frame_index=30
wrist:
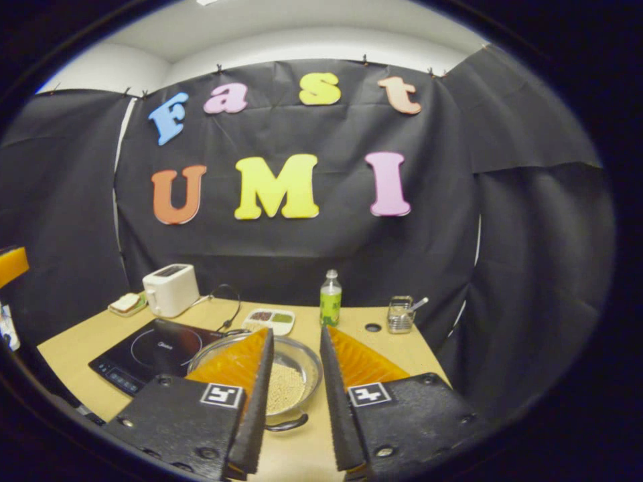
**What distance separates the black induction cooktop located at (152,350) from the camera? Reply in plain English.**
The black induction cooktop located at (152,350) lies at roughly 320 millimetres from the camera.

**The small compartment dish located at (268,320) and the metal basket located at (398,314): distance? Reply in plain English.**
Straight-line distance, the small compartment dish located at (268,320) to the metal basket located at (398,314): 411 millimetres.

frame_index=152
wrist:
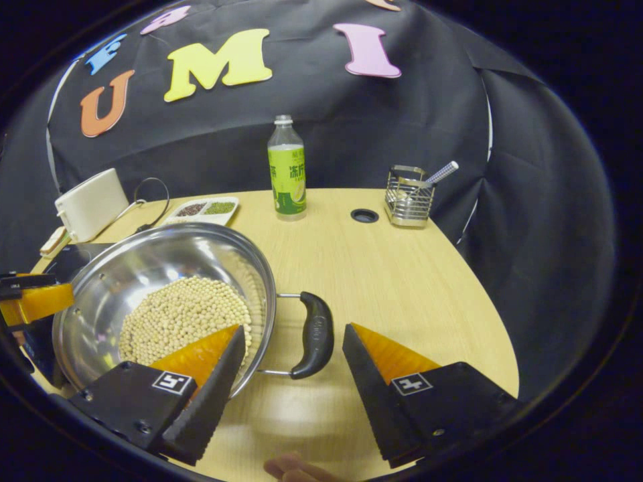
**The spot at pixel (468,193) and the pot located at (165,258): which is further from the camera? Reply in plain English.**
Comparing how far the spot at pixel (468,193) and the pot located at (165,258) are from the camera, the farther is the spot at pixel (468,193).

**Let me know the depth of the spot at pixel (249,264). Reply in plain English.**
The range from the camera to the spot at pixel (249,264) is 222 millimetres.

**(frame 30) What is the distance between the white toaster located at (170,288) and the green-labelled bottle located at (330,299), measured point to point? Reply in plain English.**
In the real scene, the white toaster located at (170,288) and the green-labelled bottle located at (330,299) are separated by 517 millimetres, point to point.

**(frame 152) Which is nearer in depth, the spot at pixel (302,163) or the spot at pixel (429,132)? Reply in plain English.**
Between the spot at pixel (302,163) and the spot at pixel (429,132), the one that comes first in depth is the spot at pixel (302,163).

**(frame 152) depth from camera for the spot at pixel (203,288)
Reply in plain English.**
The photo places the spot at pixel (203,288) at a depth of 237 millimetres.

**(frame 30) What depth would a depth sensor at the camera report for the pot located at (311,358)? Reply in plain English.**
The pot located at (311,358) lies at roughly 415 millimetres from the camera.

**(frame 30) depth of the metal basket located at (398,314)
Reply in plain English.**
The distance from the camera to the metal basket located at (398,314) is 584 millimetres.

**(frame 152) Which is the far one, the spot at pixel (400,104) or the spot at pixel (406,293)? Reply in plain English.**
Comparing the spot at pixel (406,293) and the spot at pixel (400,104), the more distant object is the spot at pixel (400,104).

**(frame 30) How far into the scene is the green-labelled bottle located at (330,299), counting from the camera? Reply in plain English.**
The distance between the lens and the green-labelled bottle located at (330,299) is 599 millimetres.

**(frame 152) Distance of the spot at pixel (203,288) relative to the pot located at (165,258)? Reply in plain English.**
The pot located at (165,258) and the spot at pixel (203,288) are 79 millimetres apart.

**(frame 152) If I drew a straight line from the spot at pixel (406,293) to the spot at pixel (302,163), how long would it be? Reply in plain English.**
The Euclidean distance from the spot at pixel (406,293) to the spot at pixel (302,163) measures 285 millimetres.

